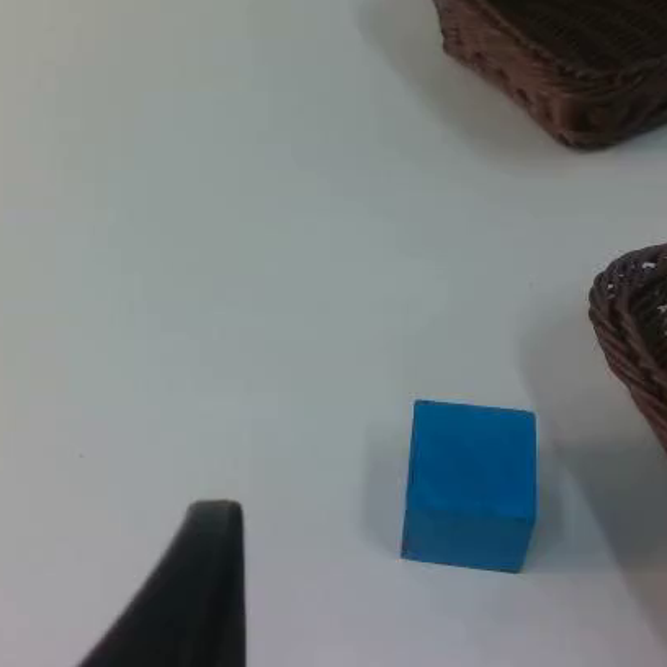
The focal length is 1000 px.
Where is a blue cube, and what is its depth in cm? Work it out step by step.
Pixel: (473, 453)
Edge pixels: (465, 566), (479, 408)
Size in pixels = sqrt((479 - 465)^2 + (566 - 408)^2) = 159 px
Physical size: about 6.5 cm
Depth = focal length * physical size / size in pixels = 1000 * 6.5 / 159 = 40.9 cm
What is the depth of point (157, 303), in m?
0.519
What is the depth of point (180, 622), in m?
0.084
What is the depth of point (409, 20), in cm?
66.5
